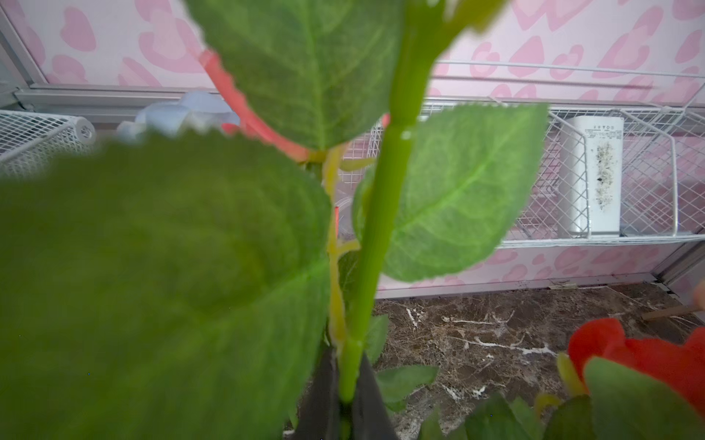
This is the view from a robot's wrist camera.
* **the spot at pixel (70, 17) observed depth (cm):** 24.1
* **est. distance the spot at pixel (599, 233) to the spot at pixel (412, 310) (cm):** 32.8
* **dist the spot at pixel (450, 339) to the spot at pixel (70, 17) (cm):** 67.3
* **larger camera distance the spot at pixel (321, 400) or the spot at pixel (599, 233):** spot at pixel (599, 233)
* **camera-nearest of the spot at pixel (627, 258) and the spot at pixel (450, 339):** spot at pixel (450, 339)
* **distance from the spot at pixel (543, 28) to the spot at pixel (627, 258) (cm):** 60.9
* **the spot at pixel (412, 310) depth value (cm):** 52.8
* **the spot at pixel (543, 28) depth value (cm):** 29.6
